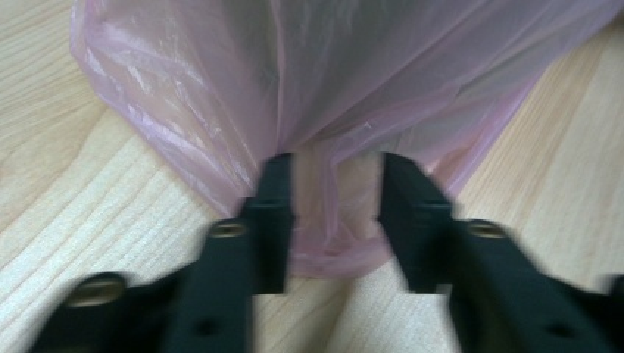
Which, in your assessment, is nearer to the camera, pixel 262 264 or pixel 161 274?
pixel 262 264

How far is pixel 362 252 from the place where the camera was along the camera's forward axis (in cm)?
10.2

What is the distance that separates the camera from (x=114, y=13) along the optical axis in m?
0.155

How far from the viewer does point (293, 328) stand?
0.105m

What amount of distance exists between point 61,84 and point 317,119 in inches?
4.76

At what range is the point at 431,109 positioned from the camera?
0.134 metres

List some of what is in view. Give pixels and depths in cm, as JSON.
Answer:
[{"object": "pink bag", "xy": [221, 74], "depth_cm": 13.2}]

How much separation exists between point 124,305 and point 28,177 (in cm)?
10.3

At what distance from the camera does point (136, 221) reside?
4.62 inches

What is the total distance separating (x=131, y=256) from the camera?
111 mm

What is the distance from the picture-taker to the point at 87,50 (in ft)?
0.495

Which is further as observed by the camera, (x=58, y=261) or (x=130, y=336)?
(x=58, y=261)

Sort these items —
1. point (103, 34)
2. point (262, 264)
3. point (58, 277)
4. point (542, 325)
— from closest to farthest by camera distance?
point (542, 325)
point (262, 264)
point (58, 277)
point (103, 34)

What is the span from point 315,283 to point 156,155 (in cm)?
7.8

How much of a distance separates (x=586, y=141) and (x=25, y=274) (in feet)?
0.786

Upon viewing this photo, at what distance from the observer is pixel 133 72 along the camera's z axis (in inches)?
5.49

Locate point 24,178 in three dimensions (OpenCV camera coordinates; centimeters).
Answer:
(-11.0, 0.1, 12.2)

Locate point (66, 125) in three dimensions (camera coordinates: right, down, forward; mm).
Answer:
(-104, -22, 134)
